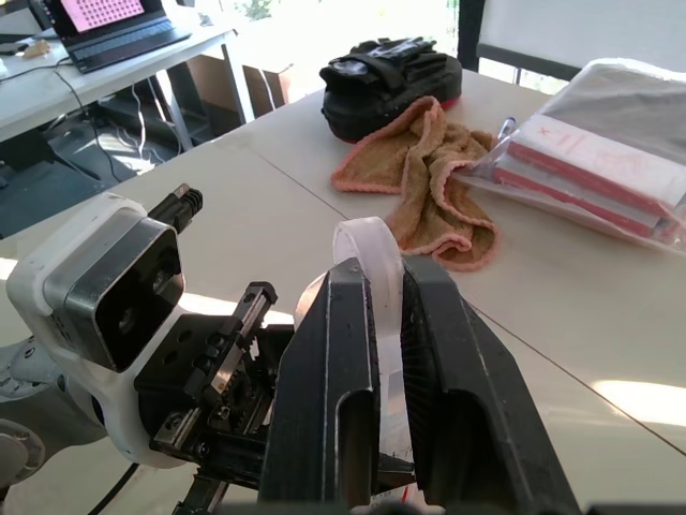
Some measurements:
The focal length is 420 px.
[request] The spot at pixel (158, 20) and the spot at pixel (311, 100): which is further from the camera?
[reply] The spot at pixel (158, 20)
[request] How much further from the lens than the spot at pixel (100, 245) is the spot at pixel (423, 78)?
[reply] 475 mm
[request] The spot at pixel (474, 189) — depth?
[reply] 500 mm
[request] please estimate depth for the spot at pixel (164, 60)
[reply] 1271 mm
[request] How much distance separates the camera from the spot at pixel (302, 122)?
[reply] 682 mm
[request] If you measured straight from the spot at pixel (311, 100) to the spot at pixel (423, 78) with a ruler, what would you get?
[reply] 213 mm
